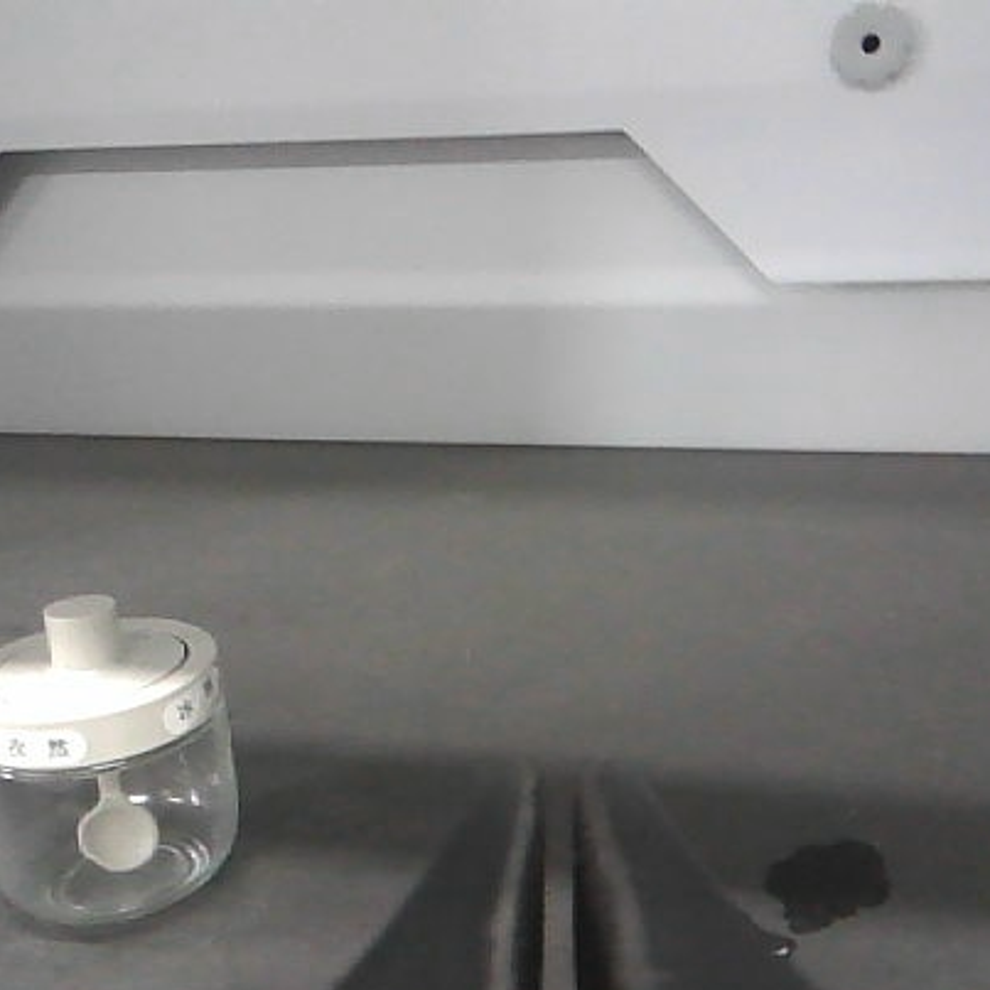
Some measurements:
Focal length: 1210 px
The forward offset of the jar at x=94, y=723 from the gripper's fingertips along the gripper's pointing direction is 22.5 cm.
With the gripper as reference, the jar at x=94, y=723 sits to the left.
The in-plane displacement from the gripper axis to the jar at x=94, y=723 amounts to 13.5 cm left and 11.1 cm down.
